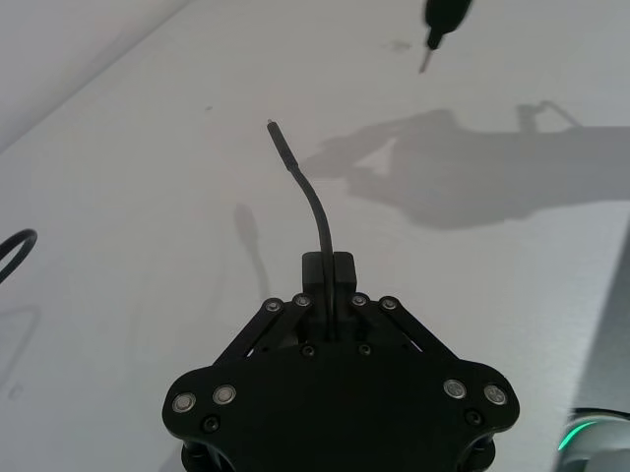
The spot at pixel (x=277, y=357) or the spot at pixel (x=597, y=27), which one's closer?
Answer: the spot at pixel (x=277, y=357)
closer to camera: the spot at pixel (x=43, y=235) or the spot at pixel (x=623, y=306)?
Answer: the spot at pixel (x=623, y=306)
How far away does the spot at pixel (x=317, y=27) sit from the point where this was shot in mm?
Answer: 407 mm
Say the depth of the spot at pixel (x=358, y=63). (Unit: mm)
Answer: 358 mm
